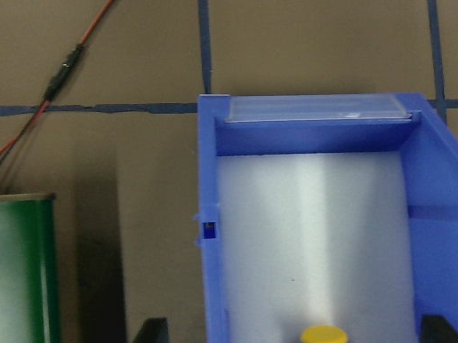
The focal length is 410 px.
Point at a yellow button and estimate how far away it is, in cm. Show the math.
Location: (322, 338)
Endpoints: (301, 339), (347, 339)
Span in the image = 347 - 301 = 46 px
True span: about 3.8 cm
Distance from the camera = focal length * true span / span in the image = 410 * 3.8 / 46 = 33.9 cm
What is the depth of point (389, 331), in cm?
37.5
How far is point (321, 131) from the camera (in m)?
0.35
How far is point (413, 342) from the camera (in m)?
0.38
